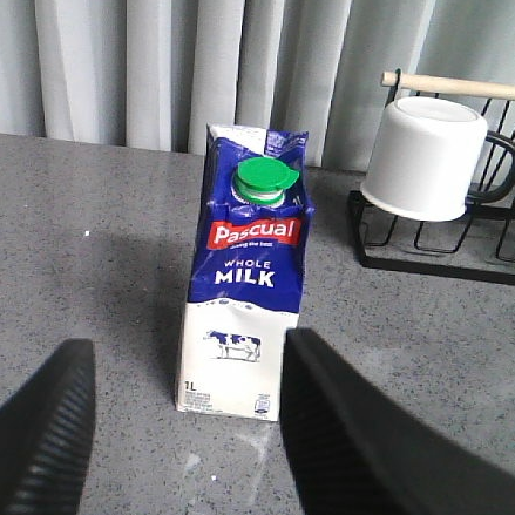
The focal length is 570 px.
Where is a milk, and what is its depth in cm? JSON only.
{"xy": [246, 286], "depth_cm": 35.8}
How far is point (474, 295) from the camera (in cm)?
56.0
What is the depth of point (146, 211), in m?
0.635
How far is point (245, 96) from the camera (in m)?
0.714
